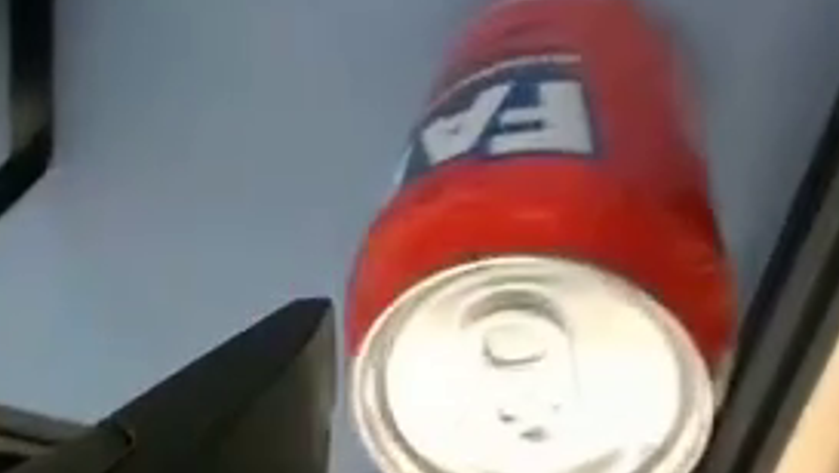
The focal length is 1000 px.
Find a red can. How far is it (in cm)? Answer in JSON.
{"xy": [536, 324], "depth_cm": 14.7}
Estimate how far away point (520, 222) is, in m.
0.15
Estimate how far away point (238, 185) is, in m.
0.27
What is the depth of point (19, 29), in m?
0.24
